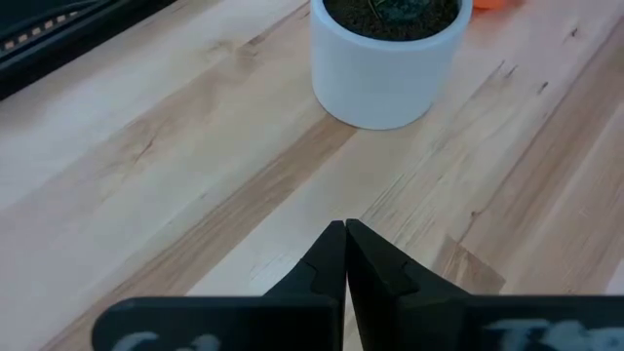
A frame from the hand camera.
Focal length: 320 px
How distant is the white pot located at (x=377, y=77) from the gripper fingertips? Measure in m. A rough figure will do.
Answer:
About 0.11 metres.
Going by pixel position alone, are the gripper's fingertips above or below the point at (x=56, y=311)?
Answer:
Above.
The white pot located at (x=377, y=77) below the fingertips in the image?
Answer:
No.
